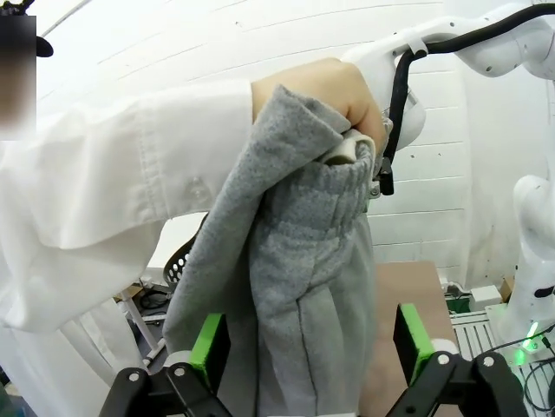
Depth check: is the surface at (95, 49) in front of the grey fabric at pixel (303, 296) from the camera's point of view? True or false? False
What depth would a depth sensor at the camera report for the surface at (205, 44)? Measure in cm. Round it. The surface at (205, 44) sits about 162 centimeters away.
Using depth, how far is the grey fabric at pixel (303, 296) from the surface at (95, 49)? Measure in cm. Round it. Straight line: 235 centimeters.
